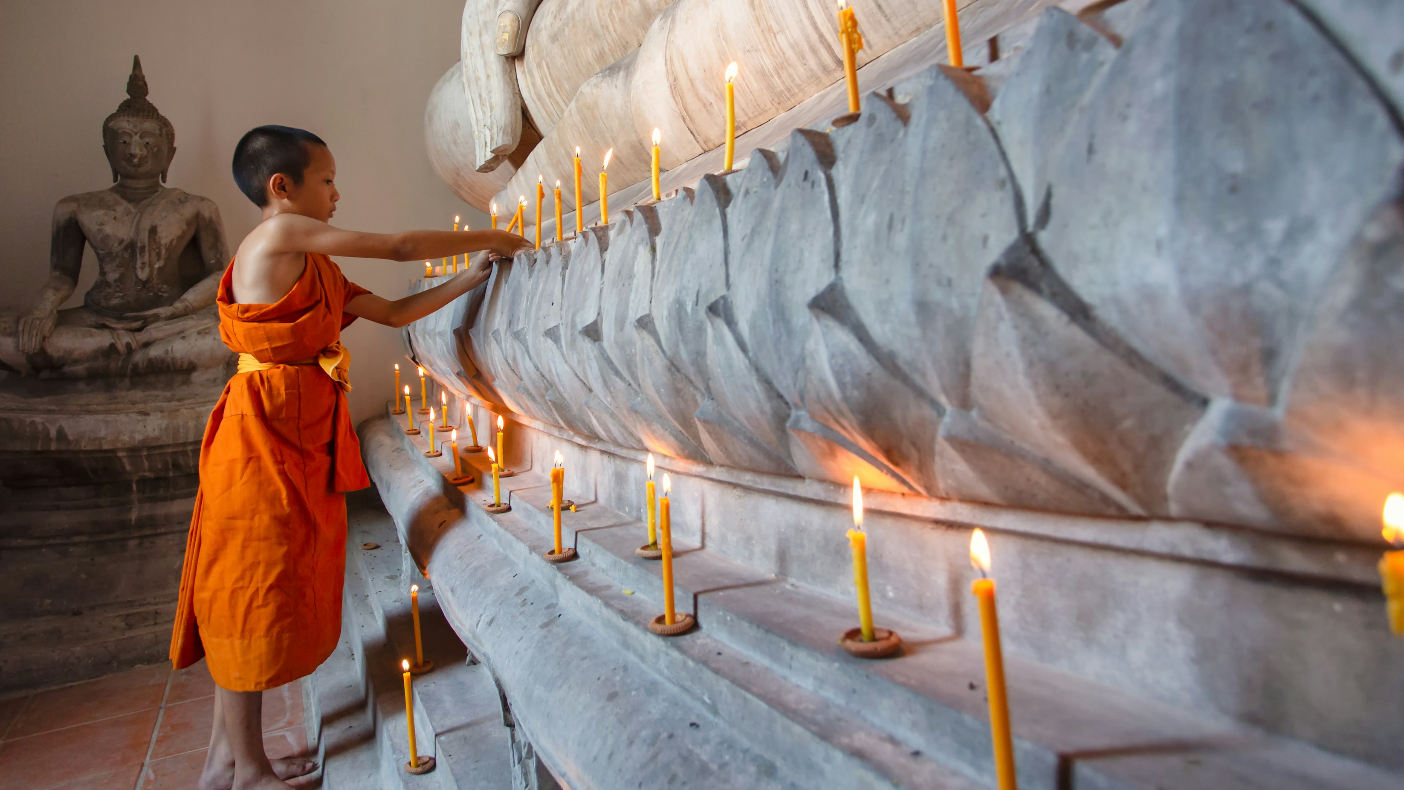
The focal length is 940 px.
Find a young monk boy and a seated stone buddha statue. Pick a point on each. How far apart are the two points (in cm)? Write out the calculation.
Young monk boy: at (283, 455), depth ~ 172.7 cm
Seated stone buddha statue: at (132, 271), depth ~ 331.6 cm
Offset in the image plane ~ 130.2 cm
Depth offset = 331.6 - 172.7 = 158.9 cm
Distance = sqrt(offset in the image plane**2 + depth offset**2) = sqrt(130.2**2 + 158.9**2) = 205.4 cm
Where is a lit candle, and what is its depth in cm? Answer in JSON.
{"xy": [994, 681], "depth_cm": 68.5}
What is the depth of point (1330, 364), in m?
0.62
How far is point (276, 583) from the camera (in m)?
1.68
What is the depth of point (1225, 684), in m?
0.72
